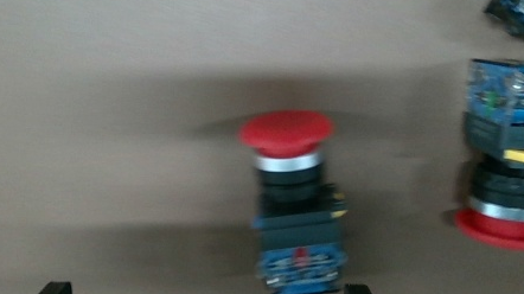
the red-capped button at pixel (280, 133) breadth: 3.7 cm.
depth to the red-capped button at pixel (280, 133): 18.6 cm.
